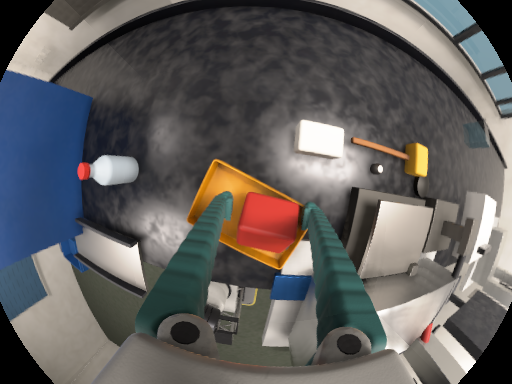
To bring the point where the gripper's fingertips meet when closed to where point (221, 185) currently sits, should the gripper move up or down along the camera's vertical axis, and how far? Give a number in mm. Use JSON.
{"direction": "up", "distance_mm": 46}

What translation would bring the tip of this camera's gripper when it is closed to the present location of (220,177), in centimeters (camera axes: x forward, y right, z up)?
(3.9, -9.4, 6.2)

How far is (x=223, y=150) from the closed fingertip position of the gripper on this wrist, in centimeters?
15.2

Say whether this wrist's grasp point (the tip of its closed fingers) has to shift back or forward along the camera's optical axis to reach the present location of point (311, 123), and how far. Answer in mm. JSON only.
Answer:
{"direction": "back", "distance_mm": 26}

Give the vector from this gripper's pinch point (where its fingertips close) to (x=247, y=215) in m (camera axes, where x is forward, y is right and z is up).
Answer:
(-0.056, -0.033, -0.002)

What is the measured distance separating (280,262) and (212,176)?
233 mm

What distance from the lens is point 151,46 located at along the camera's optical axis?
30.3cm

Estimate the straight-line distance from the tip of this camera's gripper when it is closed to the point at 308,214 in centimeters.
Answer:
7.6

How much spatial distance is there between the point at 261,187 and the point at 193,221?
15.8 cm

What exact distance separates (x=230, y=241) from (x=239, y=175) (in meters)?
0.137

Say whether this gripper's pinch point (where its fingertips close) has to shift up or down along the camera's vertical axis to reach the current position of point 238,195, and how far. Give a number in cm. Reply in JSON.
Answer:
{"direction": "up", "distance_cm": 2.5}

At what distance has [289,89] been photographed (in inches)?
12.38

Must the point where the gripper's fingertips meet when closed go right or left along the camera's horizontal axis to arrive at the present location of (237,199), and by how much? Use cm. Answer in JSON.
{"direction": "left", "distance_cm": 5.9}

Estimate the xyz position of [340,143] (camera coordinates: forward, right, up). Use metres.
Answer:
(0.276, 0.157, 0.090)

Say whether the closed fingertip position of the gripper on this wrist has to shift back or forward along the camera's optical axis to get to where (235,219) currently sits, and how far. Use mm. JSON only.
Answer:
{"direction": "forward", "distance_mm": 48}

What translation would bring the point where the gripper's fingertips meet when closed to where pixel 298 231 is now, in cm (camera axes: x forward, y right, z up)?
(3.9, 6.9, -5.1)

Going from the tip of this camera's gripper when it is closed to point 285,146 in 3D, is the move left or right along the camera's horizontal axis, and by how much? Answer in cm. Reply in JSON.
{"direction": "right", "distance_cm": 3.9}

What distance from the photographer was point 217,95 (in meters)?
0.322

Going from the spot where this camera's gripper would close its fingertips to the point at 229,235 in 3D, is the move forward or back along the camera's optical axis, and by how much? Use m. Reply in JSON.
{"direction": "forward", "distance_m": 0.052}

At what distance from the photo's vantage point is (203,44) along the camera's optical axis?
0.303 meters
